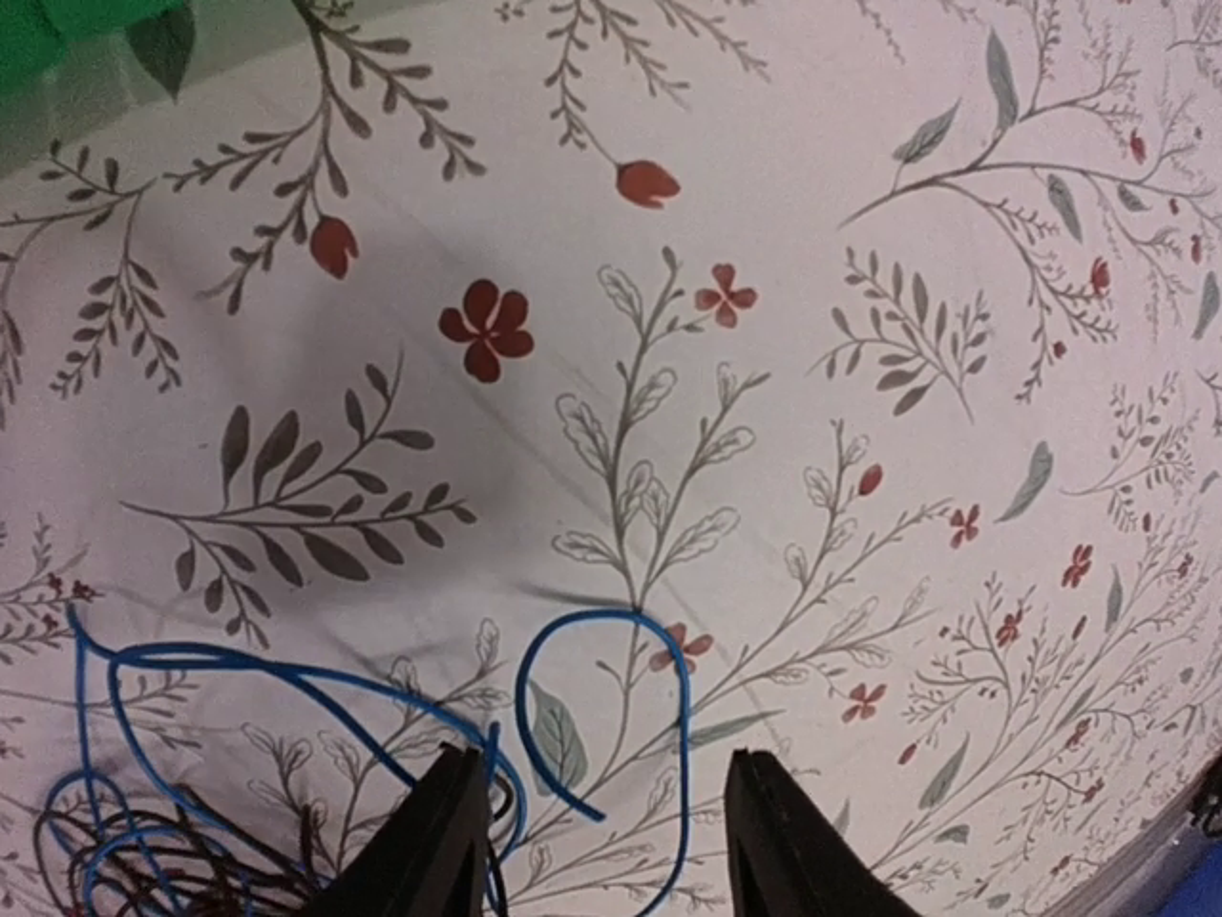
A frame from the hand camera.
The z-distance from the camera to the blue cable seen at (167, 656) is 109 mm.
